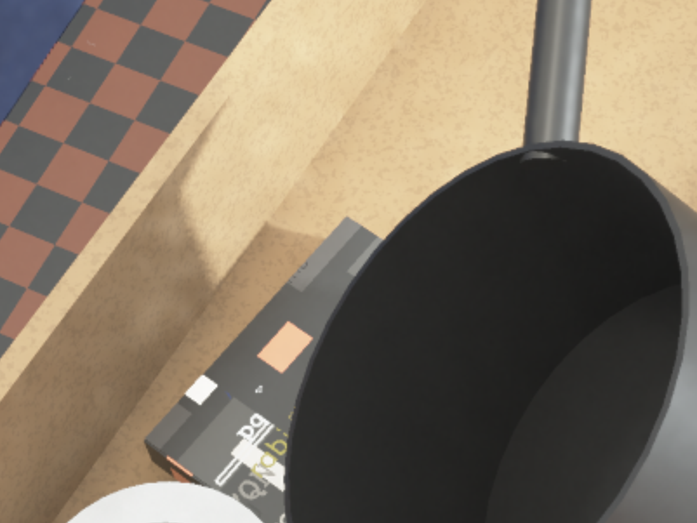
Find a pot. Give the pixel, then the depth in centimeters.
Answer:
[555,400], 89.8 centimeters

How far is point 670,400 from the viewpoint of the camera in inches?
27.20

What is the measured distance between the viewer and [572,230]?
85.0cm

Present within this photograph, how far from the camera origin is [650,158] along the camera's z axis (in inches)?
40.40

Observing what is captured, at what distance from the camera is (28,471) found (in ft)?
2.99

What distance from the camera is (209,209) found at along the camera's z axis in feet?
3.15

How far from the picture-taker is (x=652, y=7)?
3.514 ft

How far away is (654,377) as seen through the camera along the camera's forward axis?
861 millimetres

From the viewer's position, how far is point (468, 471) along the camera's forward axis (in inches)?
35.21
